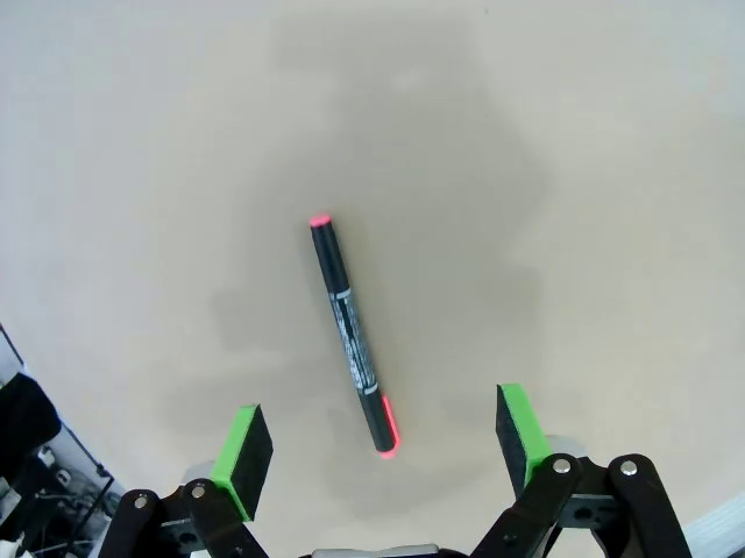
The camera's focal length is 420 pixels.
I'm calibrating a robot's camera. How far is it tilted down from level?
approximately 67°
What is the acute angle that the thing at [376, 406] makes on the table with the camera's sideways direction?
approximately 76°
